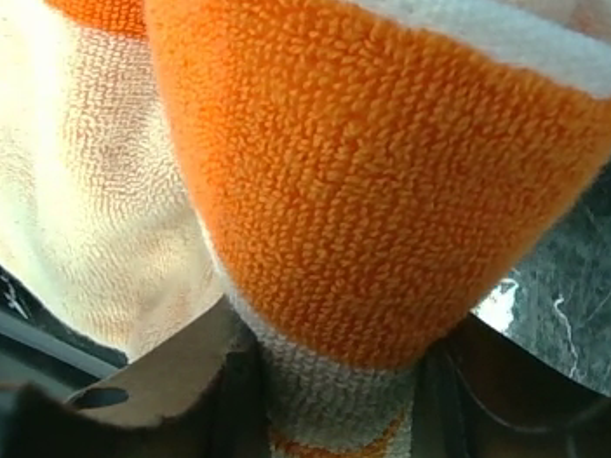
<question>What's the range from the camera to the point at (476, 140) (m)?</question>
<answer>The depth is 0.081 m.</answer>
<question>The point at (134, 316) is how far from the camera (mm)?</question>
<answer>221 mm from the camera.</answer>
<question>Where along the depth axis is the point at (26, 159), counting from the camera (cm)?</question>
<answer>It's roughly 20.8 cm from the lens.</answer>
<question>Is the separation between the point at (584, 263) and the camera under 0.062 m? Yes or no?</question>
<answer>no</answer>
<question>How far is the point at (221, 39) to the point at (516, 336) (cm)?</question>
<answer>12.1 cm or so.</answer>
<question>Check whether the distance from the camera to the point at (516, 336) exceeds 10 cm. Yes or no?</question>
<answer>yes</answer>
